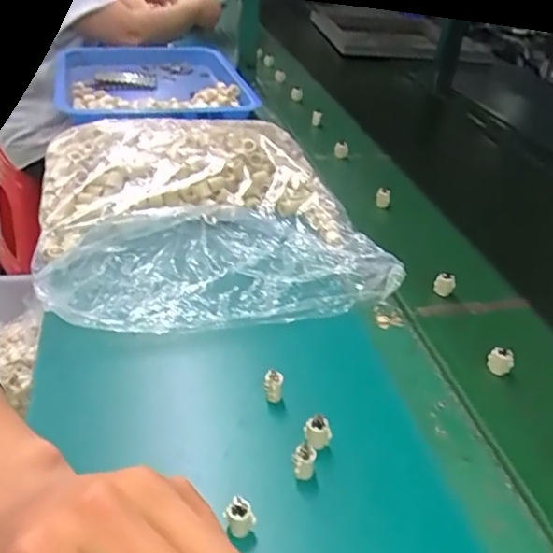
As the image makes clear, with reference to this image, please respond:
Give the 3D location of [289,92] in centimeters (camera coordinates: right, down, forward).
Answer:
(2.7, -38.6, 124.5)

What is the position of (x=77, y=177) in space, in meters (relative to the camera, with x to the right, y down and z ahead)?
(-0.242, -0.121, 0.723)

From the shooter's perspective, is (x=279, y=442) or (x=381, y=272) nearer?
(x=279, y=442)

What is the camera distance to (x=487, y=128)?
1151 mm

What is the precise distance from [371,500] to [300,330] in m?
0.183

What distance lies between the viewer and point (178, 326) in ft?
1.835

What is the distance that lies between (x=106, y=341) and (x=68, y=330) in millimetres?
39

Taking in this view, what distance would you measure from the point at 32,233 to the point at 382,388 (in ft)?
4.117

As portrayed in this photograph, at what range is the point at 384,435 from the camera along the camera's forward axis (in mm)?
459

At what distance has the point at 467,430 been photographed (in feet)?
1.542

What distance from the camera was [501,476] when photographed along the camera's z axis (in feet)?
1.419

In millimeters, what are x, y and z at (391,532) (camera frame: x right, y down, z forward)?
(77, 171, 395)

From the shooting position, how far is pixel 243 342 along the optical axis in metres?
0.536

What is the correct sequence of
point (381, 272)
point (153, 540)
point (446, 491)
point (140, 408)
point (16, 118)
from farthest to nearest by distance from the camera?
point (16, 118) → point (381, 272) → point (140, 408) → point (446, 491) → point (153, 540)

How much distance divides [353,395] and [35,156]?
50.26 inches

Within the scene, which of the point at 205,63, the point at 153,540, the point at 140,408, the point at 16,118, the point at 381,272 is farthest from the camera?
the point at 16,118

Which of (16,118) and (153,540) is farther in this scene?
(16,118)

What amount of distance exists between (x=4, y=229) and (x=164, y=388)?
59.60 inches

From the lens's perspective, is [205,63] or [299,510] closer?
[299,510]

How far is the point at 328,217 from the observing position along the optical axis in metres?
0.718

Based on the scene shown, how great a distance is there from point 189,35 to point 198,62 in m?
0.442

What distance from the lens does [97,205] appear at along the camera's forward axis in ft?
2.207

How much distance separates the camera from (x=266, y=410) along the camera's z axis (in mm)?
494
